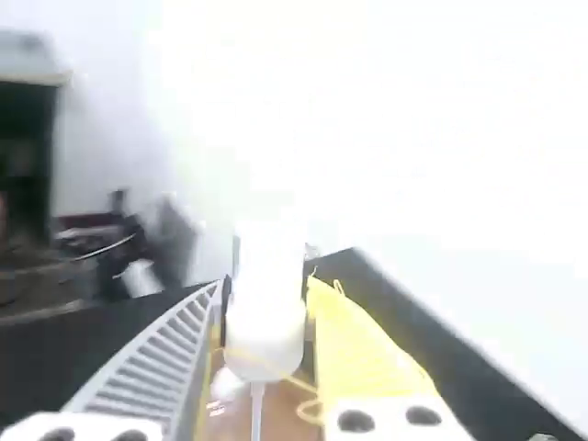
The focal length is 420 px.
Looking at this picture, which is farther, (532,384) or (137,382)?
(532,384)

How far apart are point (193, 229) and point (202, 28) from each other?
0.628 meters

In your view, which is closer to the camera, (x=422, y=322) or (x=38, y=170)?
(x=422, y=322)

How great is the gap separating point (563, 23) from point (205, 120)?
93.3 centimetres

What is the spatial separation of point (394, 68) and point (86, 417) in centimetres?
77.4

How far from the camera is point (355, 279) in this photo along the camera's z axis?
77.5cm

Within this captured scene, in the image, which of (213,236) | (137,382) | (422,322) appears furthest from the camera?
(213,236)

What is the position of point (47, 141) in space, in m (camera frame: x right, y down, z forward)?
(-0.864, -0.270, 1.541)

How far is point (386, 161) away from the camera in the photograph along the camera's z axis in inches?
30.94

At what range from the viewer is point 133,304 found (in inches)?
22.33

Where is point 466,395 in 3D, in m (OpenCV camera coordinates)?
(0.258, 0.253, 0.590)

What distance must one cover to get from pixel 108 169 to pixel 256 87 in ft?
3.116

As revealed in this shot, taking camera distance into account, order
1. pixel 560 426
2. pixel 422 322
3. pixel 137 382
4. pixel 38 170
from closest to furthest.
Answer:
pixel 137 382, pixel 560 426, pixel 422 322, pixel 38 170

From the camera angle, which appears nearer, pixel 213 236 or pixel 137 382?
pixel 137 382

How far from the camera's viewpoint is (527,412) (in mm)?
593

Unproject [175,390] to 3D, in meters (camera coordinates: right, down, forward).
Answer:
(-0.021, 0.034, 0.082)

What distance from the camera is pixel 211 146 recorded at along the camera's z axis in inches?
49.40

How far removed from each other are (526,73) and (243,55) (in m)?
0.681

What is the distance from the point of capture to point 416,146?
73.2cm

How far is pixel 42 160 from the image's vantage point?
1.568 metres

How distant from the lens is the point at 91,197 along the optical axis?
1.756 m

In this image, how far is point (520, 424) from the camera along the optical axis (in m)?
0.567

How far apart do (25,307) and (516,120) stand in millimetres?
1449
